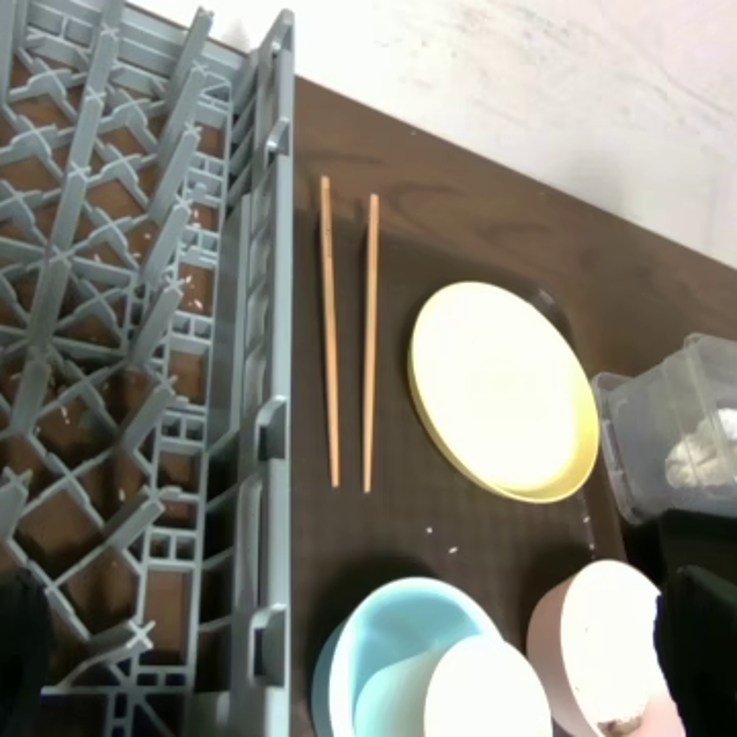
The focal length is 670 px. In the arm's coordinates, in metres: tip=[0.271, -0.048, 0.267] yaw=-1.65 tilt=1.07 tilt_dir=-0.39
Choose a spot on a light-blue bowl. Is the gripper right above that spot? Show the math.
Light-blue bowl: pixel (414, 615)
Where the gripper would land: (49, 705)
Offset right in the image ~ 0.182 m
Offset up in the image ~ 0.054 m
Image right, in the arm's axes = (cos(yaw), sin(yaw)) = (cos(-1.65), sin(-1.65)) = (-0.079, -0.997)
Image up, in the arm's axes = (-sin(yaw), cos(yaw)) = (0.997, -0.079)
Move = offset right * image right + offset up * image up = 0.182 * (-0.079, -0.997) + 0.054 * (0.997, -0.079) = (0.039, -0.186) m
New position = tip + move = (0.271, -0.048) + (0.039, -0.186) = (0.310, -0.234) m
Distance to move = sqrt(0.039**2 + (-0.186)**2) = 0.190 m
Lined up (within 0.02 m)? 0.190 >= 0.02, so no
